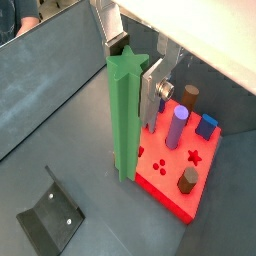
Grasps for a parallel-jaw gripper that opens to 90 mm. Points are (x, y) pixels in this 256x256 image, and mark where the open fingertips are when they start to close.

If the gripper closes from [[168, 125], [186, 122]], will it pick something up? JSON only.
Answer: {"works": true}

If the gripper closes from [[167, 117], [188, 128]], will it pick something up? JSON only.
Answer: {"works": true}

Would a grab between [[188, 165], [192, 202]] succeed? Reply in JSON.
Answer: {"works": true}

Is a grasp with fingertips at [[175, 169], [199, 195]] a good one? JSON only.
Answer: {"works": true}

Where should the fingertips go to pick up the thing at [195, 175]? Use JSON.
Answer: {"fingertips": [[177, 172], [196, 192]]}

